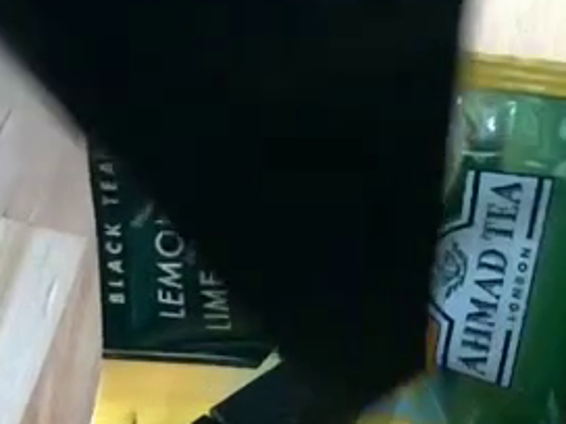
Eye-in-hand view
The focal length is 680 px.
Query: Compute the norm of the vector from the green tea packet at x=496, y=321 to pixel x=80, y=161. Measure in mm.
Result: 76
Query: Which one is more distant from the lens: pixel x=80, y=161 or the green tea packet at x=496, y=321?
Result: pixel x=80, y=161
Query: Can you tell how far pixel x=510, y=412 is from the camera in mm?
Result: 91
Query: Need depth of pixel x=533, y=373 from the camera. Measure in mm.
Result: 90
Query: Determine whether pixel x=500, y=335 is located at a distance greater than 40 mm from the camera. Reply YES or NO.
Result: YES
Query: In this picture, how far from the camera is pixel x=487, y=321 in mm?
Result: 92
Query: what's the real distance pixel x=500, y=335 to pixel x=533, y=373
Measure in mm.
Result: 7
